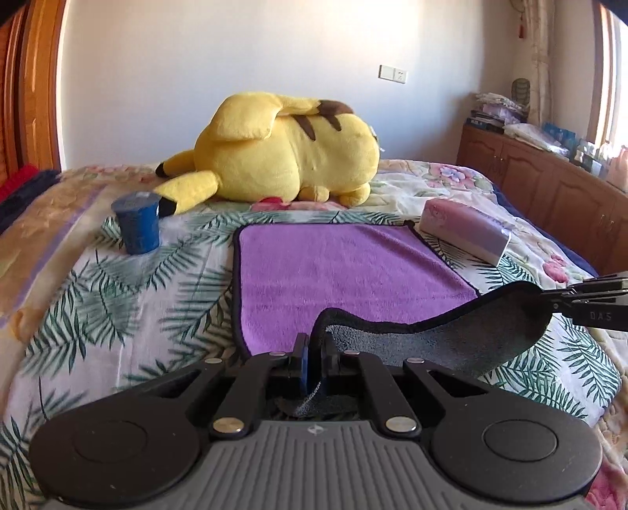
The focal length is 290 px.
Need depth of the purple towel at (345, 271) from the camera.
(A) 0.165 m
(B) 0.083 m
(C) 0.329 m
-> C
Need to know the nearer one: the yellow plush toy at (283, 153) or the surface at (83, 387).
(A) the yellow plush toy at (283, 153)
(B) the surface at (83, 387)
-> B
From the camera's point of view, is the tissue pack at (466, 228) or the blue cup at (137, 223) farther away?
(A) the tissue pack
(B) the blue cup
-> A
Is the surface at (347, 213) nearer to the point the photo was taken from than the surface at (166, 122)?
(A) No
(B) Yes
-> B
